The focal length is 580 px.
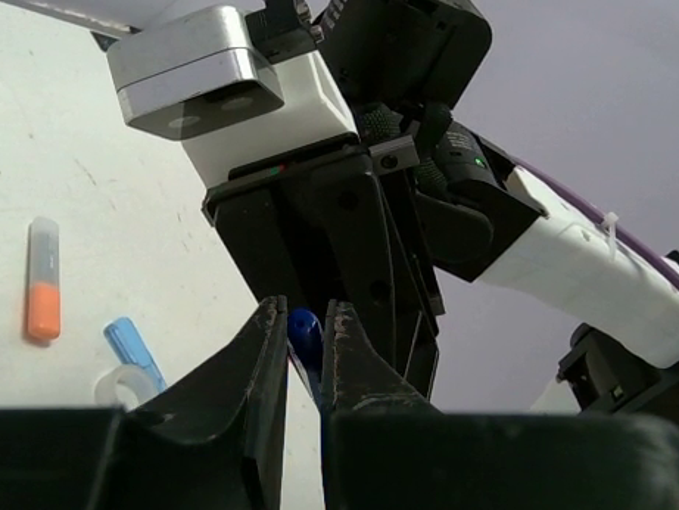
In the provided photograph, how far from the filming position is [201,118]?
0.179 metres

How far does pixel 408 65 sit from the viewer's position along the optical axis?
0.809ft

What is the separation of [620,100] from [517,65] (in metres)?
0.137

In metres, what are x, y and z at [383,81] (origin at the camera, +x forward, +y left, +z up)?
(0.250, -0.019, 0.075)

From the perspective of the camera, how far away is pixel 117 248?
574 mm

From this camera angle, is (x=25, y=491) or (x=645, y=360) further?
(x=645, y=360)

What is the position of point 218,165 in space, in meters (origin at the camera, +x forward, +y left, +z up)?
(0.206, 0.043, 0.032)

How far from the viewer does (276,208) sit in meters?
0.194

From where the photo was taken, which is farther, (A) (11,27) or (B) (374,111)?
(A) (11,27)

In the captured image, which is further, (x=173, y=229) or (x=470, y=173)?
(x=173, y=229)

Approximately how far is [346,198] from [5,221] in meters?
0.396

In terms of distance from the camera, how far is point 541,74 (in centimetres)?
76.0

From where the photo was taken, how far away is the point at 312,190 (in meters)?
0.195

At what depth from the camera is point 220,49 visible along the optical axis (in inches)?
6.23

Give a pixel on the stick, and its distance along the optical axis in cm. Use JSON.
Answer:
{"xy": [43, 279], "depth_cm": 45.6}

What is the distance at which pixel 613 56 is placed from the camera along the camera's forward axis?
732 mm

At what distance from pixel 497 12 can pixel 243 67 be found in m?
0.700

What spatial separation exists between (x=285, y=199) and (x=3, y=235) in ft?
1.199
